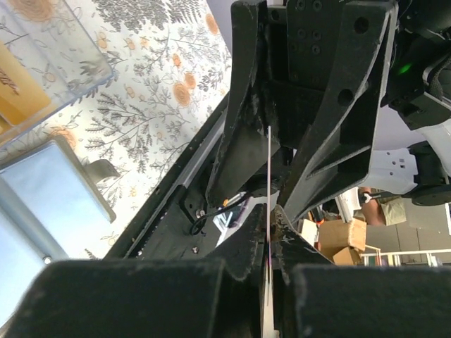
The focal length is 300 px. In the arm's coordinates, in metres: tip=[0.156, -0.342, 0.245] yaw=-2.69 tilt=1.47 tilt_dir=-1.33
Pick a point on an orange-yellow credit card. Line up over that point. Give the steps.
Orange-yellow credit card: at (3, 82)
Where the gripper would land: (7, 249)
Gap right in the picture: about -0.051 m
Gap up in the picture: about 0.126 m
Picture right, in the arm's axes = (cos(yaw), sin(yaw)) = (cos(-2.69), sin(-2.69)) = (-0.900, -0.436)
Picture up, in the arm's axes = (-sin(yaw), cos(yaw)) = (0.436, -0.900)
Move = gap right * picture right + gap up * picture up = -0.051 * (-0.900, -0.436) + 0.126 * (0.436, -0.900) = (0.101, -0.091) m
Target = tip + move = (0.156, -0.342) + (0.101, -0.091) = (0.257, -0.433) m
Distance to move = sqrt(0.101^2 + (-0.091)^2) = 0.136 m
Already lined up (within 0.02 m)? 0.136 >= 0.02, so no
